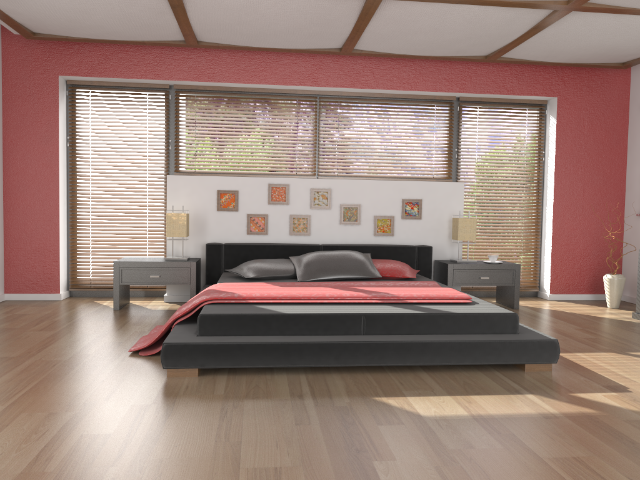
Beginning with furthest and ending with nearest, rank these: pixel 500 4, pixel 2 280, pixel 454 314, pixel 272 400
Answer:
pixel 2 280, pixel 500 4, pixel 454 314, pixel 272 400

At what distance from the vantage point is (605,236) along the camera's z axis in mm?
5839

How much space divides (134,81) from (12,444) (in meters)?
4.04

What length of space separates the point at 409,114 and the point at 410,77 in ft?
1.33

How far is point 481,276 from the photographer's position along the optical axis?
515 centimetres

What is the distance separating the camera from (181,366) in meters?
2.89

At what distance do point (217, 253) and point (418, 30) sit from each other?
8.48 ft

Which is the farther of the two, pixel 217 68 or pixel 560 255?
pixel 560 255

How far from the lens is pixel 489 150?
5895mm

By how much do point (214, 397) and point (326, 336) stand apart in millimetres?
747

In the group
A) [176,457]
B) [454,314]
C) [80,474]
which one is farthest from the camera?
[454,314]

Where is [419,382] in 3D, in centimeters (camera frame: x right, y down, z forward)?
(52, 74, 289)

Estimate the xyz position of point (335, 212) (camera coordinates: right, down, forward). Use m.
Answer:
(0.16, -0.27, 5.40)

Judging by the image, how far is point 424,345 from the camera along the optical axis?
3.03 meters

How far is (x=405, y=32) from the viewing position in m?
4.46

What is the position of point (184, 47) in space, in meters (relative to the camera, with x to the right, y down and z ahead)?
(-1.24, -1.76, 5.07)

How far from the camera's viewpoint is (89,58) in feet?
17.0

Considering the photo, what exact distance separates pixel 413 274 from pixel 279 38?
2297 millimetres

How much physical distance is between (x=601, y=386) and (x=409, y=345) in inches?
39.6

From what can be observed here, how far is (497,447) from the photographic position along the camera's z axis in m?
2.10

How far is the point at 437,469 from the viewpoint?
6.26 feet

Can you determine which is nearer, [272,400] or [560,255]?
[272,400]

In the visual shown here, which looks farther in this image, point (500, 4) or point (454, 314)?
point (500, 4)
